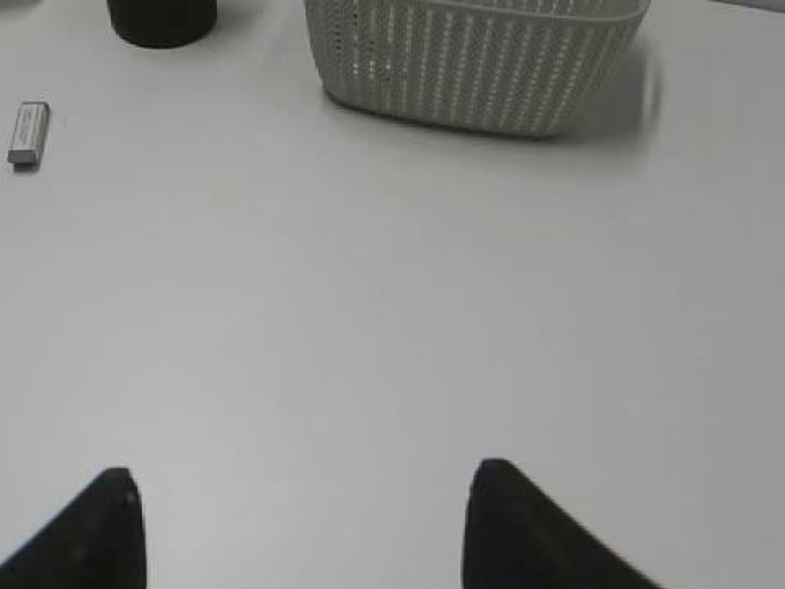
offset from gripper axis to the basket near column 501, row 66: right 12 cm and up 4 cm
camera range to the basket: 47 cm
